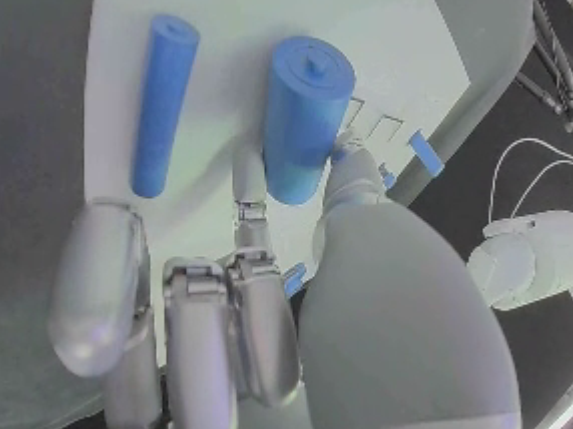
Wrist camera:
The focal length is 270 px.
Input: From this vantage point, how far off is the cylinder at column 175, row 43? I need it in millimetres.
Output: 58
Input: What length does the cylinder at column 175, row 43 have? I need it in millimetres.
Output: 48
